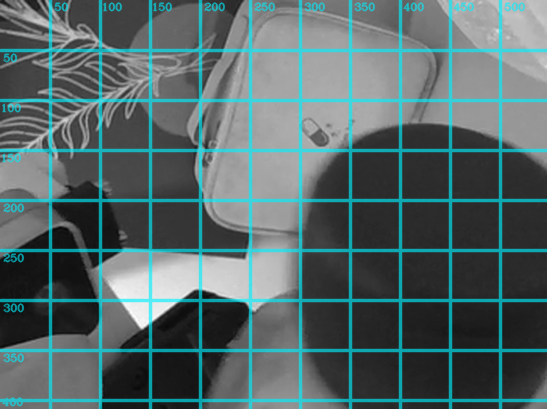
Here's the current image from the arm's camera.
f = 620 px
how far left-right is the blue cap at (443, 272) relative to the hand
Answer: right: 0.7 centimetres
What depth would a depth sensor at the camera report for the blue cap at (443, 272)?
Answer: 5.5 centimetres
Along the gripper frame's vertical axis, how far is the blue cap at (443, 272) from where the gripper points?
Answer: up: 3.8 centimetres
